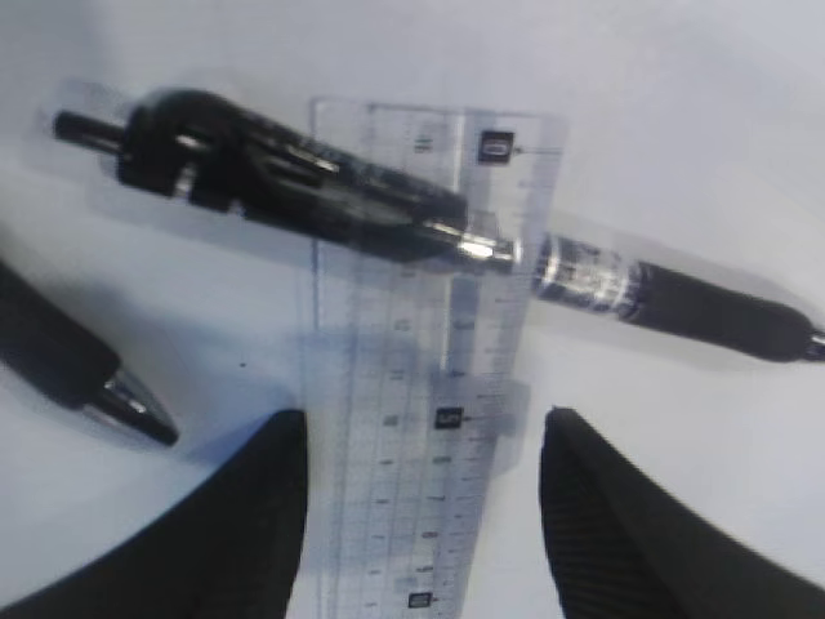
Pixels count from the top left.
<question>Calculate the tool-frame translation, excluding approach, that aligns the gripper with the translucent ruler at 427,387.</question>
<answer>right 0.0 centimetres; up 1.4 centimetres</answer>
<question>Relative move from jaws to the black pen at 322,181?</question>
<answer>left 1.5 centimetres; up 5.4 centimetres; back 1.0 centimetres</answer>
